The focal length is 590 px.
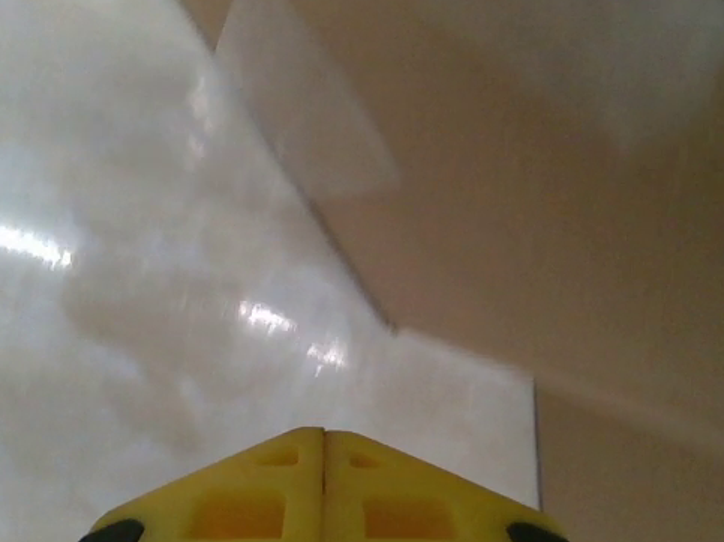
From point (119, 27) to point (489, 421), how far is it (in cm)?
15.6

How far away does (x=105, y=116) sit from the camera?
0.466 ft

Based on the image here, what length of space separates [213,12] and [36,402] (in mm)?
105

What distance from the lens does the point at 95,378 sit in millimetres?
146

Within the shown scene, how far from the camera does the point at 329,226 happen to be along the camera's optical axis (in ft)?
0.540

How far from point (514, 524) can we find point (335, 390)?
10.8 centimetres

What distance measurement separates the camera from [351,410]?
17.3cm

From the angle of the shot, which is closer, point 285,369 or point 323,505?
point 323,505

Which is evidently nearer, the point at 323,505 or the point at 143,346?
the point at 323,505

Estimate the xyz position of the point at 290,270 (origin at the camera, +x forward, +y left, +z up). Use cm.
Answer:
(16.3, 2.0, 0.0)

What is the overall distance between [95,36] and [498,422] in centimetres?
16.2

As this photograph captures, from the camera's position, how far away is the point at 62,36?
13.7 centimetres

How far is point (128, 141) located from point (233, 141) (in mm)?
27

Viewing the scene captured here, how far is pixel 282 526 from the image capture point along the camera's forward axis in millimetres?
72

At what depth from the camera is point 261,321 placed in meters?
0.161

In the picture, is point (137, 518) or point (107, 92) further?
point (107, 92)

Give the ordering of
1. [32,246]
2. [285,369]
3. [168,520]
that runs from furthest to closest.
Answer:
1. [285,369]
2. [32,246]
3. [168,520]

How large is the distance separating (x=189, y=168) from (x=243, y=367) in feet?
0.182

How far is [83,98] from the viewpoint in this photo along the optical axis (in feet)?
0.459

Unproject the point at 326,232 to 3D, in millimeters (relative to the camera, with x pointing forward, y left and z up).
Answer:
(166, 10, 11)

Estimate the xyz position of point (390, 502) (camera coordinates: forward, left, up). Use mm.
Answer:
(73, -3, -28)

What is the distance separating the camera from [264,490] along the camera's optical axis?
7.2 centimetres

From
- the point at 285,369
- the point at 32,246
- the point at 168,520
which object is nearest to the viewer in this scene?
the point at 168,520
